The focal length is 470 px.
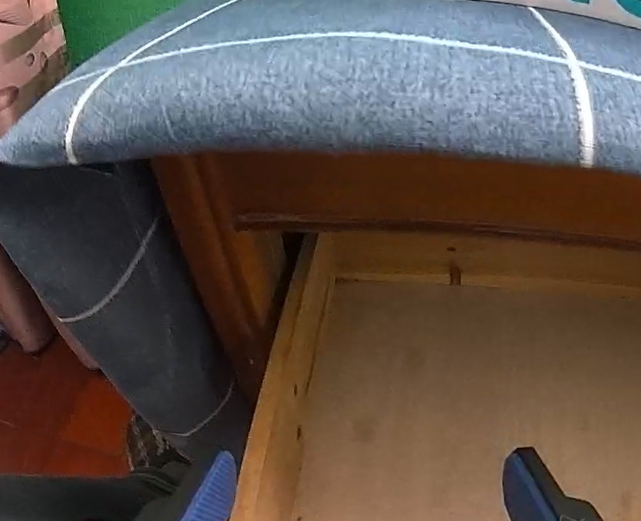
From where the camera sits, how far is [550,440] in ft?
0.802

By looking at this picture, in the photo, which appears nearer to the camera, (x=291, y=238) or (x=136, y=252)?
(x=136, y=252)

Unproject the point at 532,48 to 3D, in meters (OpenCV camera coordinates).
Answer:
(0.052, -0.056, 0.103)

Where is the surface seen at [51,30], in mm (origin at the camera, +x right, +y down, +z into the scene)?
(-357, -312, 495)

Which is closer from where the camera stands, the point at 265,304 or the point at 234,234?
the point at 234,234

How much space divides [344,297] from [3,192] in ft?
0.827

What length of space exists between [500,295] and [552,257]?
0.049m

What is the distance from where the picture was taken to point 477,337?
0.305 meters

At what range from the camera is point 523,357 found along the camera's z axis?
0.288m

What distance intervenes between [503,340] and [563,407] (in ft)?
0.207

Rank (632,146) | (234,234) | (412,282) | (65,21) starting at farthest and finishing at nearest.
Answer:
(65,21)
(412,282)
(234,234)
(632,146)

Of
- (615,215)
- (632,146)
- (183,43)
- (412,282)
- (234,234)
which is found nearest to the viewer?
(632,146)

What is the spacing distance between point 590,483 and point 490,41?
0.245 m

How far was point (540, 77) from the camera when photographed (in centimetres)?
9.5

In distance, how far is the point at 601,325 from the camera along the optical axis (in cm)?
29.8

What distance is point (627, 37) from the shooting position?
0.125m

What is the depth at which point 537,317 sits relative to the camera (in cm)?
31.1

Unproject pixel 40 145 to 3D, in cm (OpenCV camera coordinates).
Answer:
(-7.7, -3.4, 11.1)

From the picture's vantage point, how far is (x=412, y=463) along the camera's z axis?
0.247 meters

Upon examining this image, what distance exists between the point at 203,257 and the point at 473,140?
0.510ft

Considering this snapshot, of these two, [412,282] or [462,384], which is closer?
[462,384]

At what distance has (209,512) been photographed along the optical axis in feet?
0.297

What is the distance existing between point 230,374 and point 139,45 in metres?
0.202
